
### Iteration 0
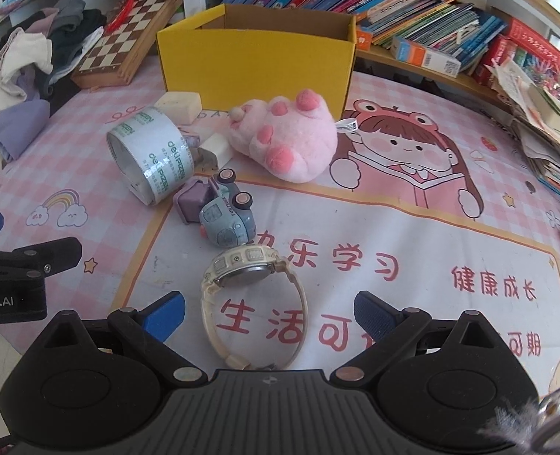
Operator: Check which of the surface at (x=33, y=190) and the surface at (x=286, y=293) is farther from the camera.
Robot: The surface at (x=33, y=190).
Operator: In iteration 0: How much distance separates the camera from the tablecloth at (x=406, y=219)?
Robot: About 25.0 cm.
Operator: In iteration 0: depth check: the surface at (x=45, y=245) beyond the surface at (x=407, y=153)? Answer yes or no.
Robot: No.

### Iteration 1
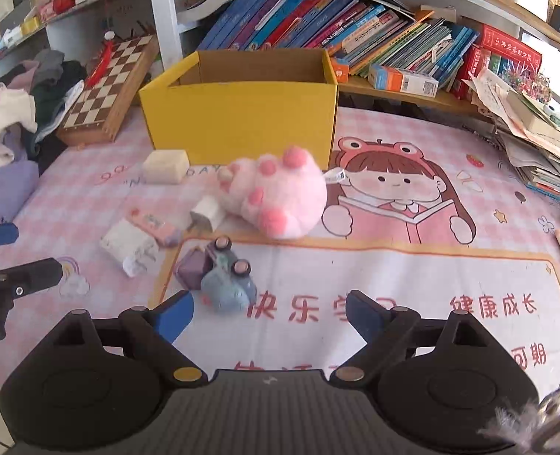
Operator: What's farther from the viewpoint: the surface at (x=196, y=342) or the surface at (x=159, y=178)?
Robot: The surface at (x=159, y=178).

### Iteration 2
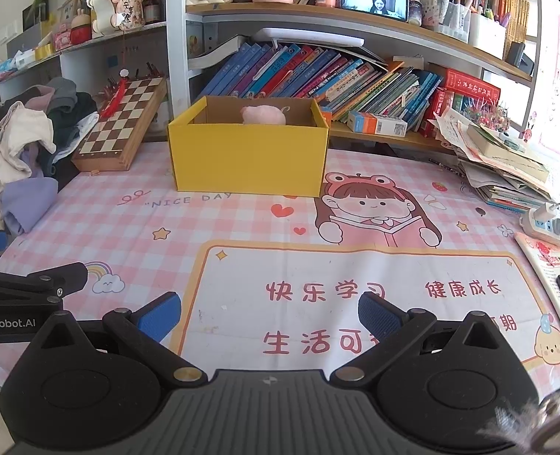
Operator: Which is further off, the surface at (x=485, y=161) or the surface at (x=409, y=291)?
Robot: The surface at (x=485, y=161).
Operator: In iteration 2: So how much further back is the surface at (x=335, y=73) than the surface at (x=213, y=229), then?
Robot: About 21.0 cm.
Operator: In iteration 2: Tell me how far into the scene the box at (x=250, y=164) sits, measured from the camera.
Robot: About 40.3 cm.
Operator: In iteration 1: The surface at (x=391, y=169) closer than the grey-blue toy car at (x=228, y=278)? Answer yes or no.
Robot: No.
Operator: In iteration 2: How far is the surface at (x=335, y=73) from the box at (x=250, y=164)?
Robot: About 37.0 cm.
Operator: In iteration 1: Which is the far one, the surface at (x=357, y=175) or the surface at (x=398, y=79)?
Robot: The surface at (x=398, y=79).
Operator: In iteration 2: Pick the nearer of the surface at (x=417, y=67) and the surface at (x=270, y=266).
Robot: The surface at (x=270, y=266).
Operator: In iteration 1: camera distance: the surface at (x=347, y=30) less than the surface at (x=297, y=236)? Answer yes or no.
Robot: No.
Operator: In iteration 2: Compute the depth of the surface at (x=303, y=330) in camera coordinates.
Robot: About 25.5 cm.
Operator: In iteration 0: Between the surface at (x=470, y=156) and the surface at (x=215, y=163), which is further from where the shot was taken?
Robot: The surface at (x=470, y=156).
